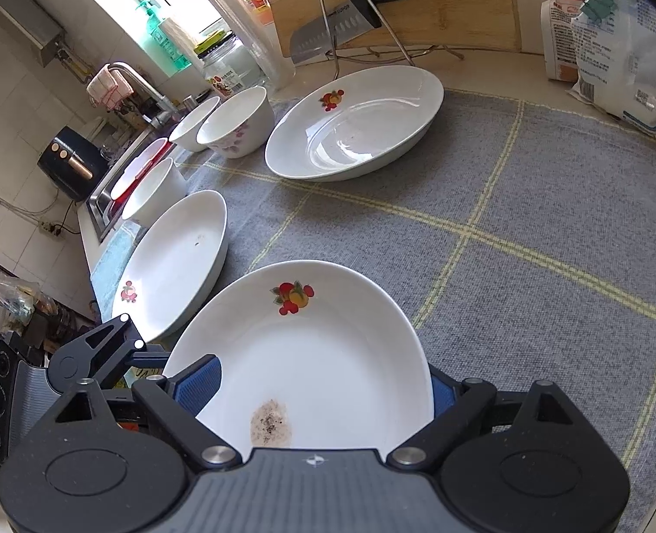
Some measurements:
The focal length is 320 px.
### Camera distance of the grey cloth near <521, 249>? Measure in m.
It's roughly 0.168 m from the lens.

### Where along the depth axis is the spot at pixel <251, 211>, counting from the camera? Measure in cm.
I'd say 31.4 cm.

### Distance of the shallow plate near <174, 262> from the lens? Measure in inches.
It's about 13.1 in away.

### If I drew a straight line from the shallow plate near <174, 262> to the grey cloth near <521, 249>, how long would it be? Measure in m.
It comes to 0.330 m.

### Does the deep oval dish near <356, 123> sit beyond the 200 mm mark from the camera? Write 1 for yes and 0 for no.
1

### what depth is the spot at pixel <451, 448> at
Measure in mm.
I'd estimate 60 mm.

